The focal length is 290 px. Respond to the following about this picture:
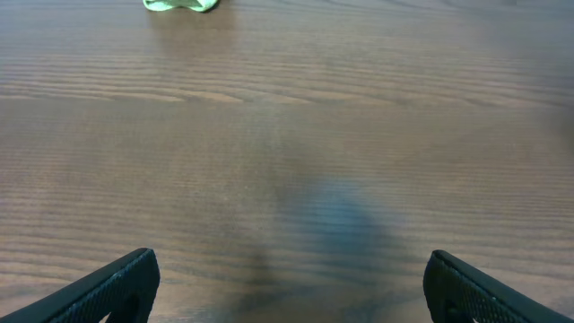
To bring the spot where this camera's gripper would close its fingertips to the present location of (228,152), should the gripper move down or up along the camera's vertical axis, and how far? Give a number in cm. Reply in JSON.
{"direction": "up", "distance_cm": 4.2}

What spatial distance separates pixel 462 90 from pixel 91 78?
0.41 meters

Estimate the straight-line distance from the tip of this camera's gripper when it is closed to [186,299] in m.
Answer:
0.13

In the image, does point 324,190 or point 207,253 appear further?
point 324,190

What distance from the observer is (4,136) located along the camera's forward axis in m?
0.27

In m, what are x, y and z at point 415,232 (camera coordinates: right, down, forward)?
(0.097, 0.054, 0.222)

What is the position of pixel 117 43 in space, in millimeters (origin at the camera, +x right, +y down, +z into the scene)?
(-217, -149, 362)

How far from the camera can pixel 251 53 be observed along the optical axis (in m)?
0.35

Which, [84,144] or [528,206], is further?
[84,144]

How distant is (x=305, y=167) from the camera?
25.6cm

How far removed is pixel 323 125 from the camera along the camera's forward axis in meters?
0.29

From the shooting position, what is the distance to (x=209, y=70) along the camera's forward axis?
33.4cm

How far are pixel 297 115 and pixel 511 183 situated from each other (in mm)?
202

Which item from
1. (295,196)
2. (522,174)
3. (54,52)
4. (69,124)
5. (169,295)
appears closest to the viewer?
(169,295)

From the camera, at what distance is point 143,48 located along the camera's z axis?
1.172 feet

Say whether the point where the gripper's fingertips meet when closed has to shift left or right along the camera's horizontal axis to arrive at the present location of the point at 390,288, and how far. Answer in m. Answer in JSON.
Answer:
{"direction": "right", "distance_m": 0.070}

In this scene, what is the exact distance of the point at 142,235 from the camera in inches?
8.48

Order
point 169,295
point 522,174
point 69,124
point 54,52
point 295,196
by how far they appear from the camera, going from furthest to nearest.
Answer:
point 54,52 → point 69,124 → point 522,174 → point 295,196 → point 169,295

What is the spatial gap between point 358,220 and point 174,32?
1.096ft

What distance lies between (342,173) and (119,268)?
0.654 feet

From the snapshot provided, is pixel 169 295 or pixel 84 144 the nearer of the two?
pixel 169 295

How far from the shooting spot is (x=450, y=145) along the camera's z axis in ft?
0.90

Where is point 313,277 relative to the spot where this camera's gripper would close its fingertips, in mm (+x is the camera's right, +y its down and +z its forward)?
(18, 46, 105)

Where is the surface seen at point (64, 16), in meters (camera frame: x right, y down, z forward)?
(-0.311, -0.201, 0.398)

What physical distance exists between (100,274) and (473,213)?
0.25m

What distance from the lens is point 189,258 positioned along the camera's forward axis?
0.21m

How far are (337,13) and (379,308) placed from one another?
390 mm
